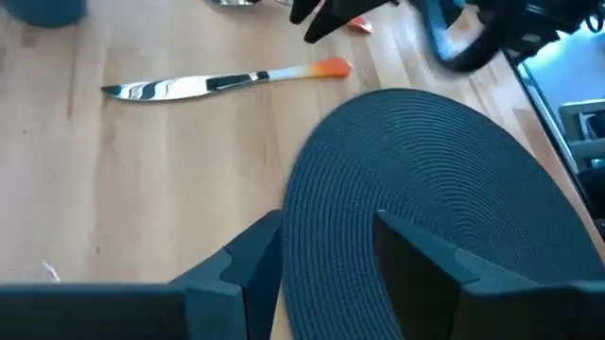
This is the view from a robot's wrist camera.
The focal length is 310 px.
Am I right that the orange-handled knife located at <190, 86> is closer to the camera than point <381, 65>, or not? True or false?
true

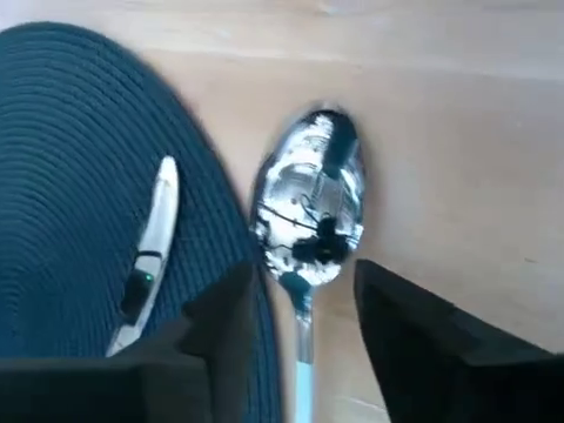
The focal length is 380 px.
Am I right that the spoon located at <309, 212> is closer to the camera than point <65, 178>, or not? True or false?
true

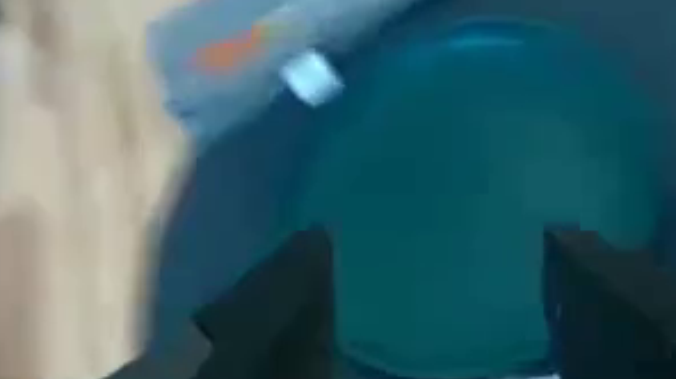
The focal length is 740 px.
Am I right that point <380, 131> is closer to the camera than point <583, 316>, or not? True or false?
false

